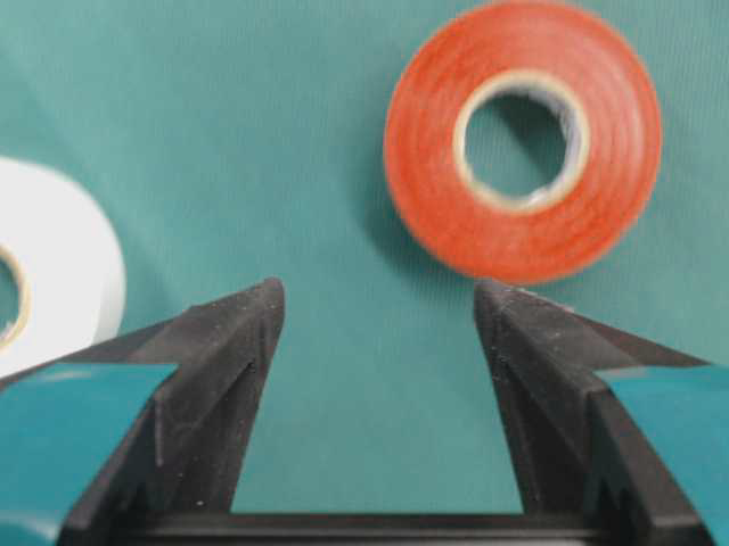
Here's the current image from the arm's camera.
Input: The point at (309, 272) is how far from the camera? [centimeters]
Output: About 22.3 centimeters.
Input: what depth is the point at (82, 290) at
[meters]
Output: It's 0.209 meters away.
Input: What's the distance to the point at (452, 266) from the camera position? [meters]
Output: 0.201 meters.
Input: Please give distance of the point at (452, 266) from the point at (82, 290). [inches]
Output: Around 4.2 inches.
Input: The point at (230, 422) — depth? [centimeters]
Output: Depth: 13.5 centimeters.
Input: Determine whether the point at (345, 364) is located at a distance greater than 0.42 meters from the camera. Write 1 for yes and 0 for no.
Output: 0
